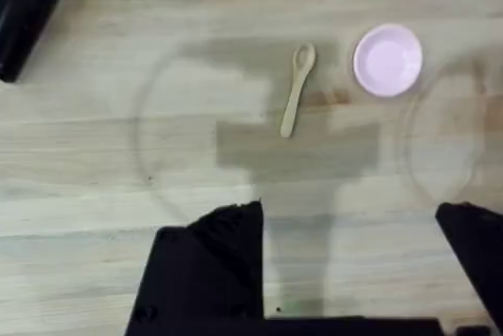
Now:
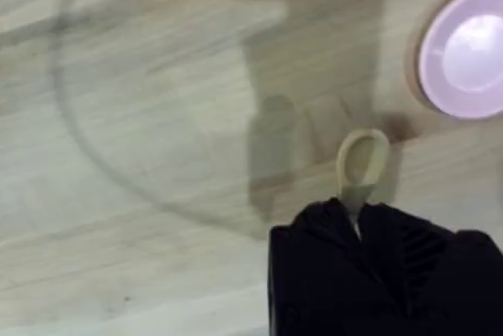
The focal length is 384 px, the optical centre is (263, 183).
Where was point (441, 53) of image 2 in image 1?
[366, 56]
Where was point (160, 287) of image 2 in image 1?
[175, 173]
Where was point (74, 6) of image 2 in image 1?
out of view
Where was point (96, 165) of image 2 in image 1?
[161, 79]
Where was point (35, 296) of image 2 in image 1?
[90, 162]
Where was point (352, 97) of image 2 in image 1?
[317, 71]
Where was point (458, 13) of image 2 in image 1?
[376, 35]
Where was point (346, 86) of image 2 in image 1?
[314, 64]
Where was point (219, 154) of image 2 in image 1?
[235, 89]
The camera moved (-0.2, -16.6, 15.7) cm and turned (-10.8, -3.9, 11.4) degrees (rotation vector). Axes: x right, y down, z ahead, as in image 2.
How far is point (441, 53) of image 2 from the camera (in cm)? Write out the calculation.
Same point in image 1: (366, 56)
Lens distortion: small
Corrected for the turn = (366, 56) rotated by (10.8, 3.9, -11.4) degrees = (367, -57)
Shift in y = -57 - 53 = -110 px
Pixels from centre = -57 - 183 = -240 px
Depth = (focal length * move down - pixels from centre * move ahead) / shift = (384 * (-16.6) - (-240) * 15.7) / (-110) = (-6374.4 - (-3768)) / (-110) = -2606.4 / (-110) = 23.7 cm
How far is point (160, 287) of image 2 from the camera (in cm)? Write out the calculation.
Same point in image 1: (175, 173)
Lens distortion: small
Corrected for the turn = (175, 173) rotated by (10.8, 3.9, -11.4) degrees = (193, 116)
Shift in y = 116 - 287 = -171 px
Pixels from centre = 116 - 183 = -67 px
Depth = (focal length * move down - pixels from centre * move ahead) / shift = (384 * (-16.6) - (-67) * 15.7) / (-171) = (-6374.4 - (-1051.9)) / (-171) = -5322.5 / (-171) = 31.1 cm
